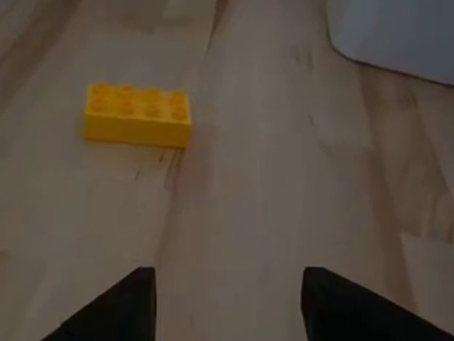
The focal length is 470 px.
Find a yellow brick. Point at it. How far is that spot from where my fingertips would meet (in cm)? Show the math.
Where the fingertips would meet: pixel (234, 292), depth ≈ 11.0 cm
Yellow brick: pixel (139, 113), depth ≈ 28.0 cm
Ahead = object depth - fingertip depth = 28.0 - 11.0 = 17.0 cm
Right of the fingertips ≈ -4.0 cm
Down from the fingertips ≈ -7.6 cm
Distance = √(ahead² + right² + down²) = √(17.0² + (-4.0)² + (-7.6)²) = 19.0 cm
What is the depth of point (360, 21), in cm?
39.9
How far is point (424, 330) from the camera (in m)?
0.074
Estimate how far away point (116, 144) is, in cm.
28.7
